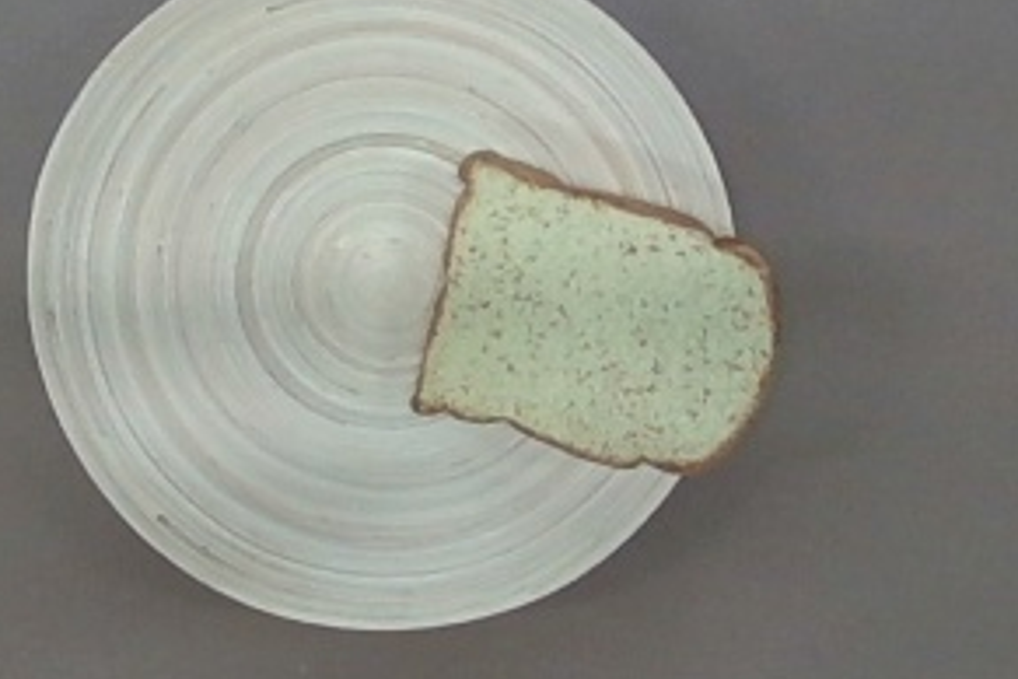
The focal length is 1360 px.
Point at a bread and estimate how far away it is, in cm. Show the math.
Pixel: (606, 327)
Edges: (445, 279), (772, 370)
Size in pixels = sqrt((772 - 445)^2 + (370 - 279)^2) = 339 px
Real size ≈ 13.9 cm
Depth = focal length * real size / size in pixels = 1360 * 13.9 / 339 = 55.8 cm
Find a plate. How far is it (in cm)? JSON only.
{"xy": [250, 187], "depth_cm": 58.3}
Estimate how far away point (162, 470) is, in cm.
59.6
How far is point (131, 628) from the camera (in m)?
0.648
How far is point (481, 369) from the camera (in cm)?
57.8
